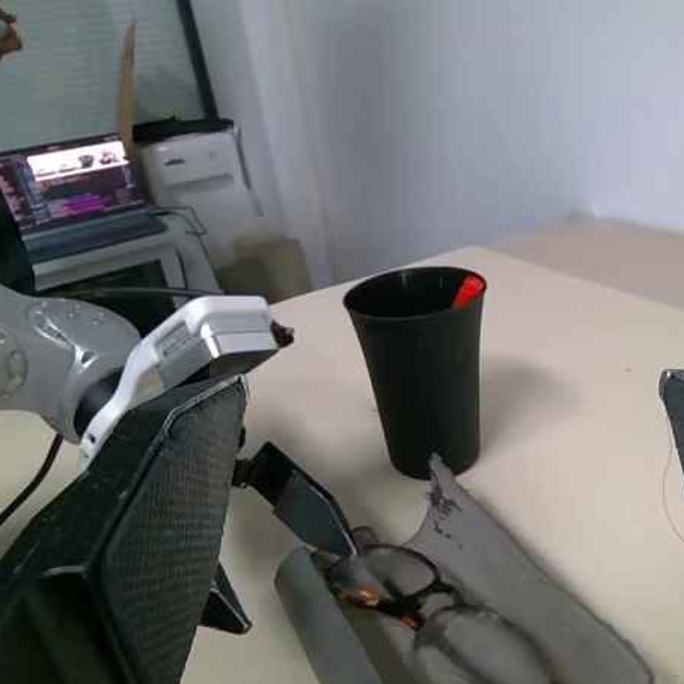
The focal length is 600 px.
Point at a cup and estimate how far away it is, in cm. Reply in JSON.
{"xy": [424, 369], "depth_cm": 32.3}
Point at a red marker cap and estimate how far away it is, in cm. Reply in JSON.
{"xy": [467, 287], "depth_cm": 33.1}
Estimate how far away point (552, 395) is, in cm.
42.5
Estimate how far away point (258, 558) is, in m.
0.32
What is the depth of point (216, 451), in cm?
8.6
